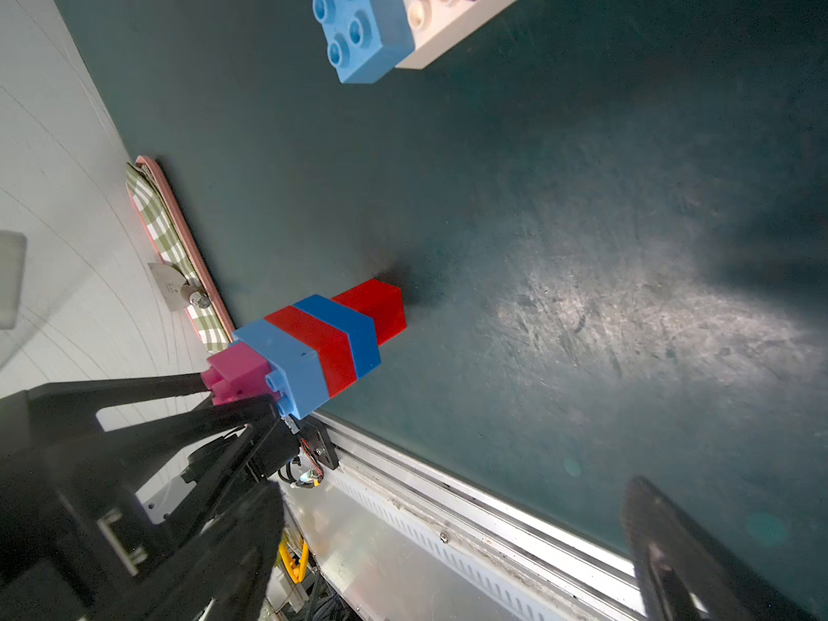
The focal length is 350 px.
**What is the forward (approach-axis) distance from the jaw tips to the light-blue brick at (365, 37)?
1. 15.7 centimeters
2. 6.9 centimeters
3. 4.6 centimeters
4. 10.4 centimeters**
4. 10.4 centimeters

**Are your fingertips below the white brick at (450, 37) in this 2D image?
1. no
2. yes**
2. yes

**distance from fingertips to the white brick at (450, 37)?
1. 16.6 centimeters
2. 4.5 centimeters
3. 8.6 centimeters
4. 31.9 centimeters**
1. 16.6 centimeters

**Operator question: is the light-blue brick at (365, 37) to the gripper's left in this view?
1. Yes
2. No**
1. Yes

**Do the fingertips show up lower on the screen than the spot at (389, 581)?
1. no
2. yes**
1. no

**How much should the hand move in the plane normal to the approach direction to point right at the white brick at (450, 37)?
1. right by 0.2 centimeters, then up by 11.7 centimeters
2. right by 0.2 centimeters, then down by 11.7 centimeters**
1. right by 0.2 centimeters, then up by 11.7 centimeters

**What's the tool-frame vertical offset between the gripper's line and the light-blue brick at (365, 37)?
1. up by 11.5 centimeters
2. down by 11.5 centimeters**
1. up by 11.5 centimeters

